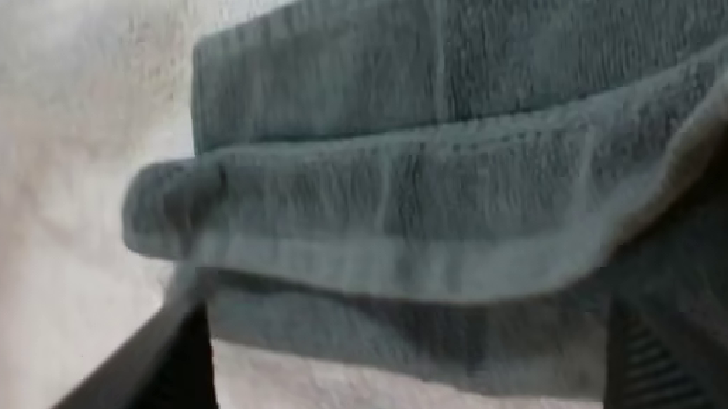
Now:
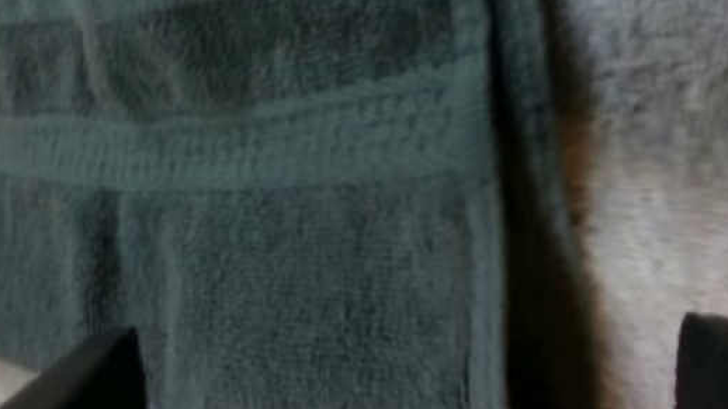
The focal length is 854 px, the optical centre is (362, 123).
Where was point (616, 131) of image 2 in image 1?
out of view
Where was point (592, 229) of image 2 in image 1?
out of view
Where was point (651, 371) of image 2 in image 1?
out of view
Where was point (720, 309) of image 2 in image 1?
out of view
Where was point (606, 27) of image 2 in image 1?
out of view
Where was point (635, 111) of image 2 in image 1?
out of view
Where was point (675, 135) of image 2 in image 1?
out of view
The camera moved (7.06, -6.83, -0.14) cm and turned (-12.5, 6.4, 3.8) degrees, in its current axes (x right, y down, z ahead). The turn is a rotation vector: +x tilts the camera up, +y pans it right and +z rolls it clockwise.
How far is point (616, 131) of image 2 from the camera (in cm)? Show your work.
In image 1: out of view, so can't triangulate
Depth by eye ~ 17.2 cm
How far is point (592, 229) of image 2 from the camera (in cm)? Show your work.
In image 1: out of view, so can't triangulate
Depth by eye ~ 18.0 cm
